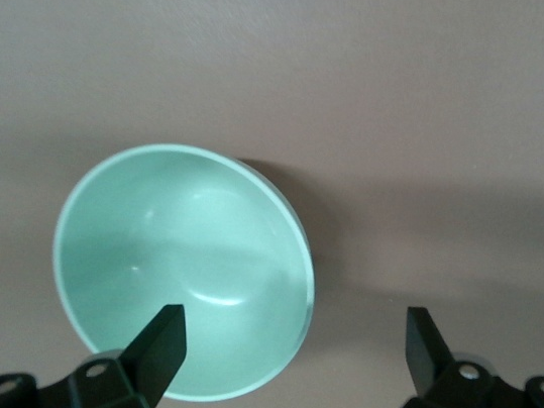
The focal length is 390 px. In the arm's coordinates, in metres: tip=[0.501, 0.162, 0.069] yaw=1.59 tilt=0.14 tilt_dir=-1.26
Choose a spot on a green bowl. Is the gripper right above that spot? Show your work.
Green bowl: at (169, 223)
Spot straight below the gripper: (306, 298)
Error right in the image ~ -0.094 m
Error up in the image ~ 0.018 m
Image right, in the arm's axes = (cos(yaw), sin(yaw)) = (cos(1.59), sin(1.59)) = (-0.019, 1.000)
Image up, in the arm's axes = (-sin(yaw), cos(yaw)) = (-1.000, -0.019)
Move = error right * image right + error up * image up = -0.094 * (-0.019, 1.000) + 0.018 * (-1.000, -0.019) = (-0.016, -0.094) m
Target = tip + move = (0.501, 0.162) + (-0.016, -0.094) = (0.485, 0.068) m
Distance to move = sqrt((-0.016)**2 + (-0.094)**2) = 0.095 m
Lined up (within 0.02 m)? 0.095 >= 0.02, so no
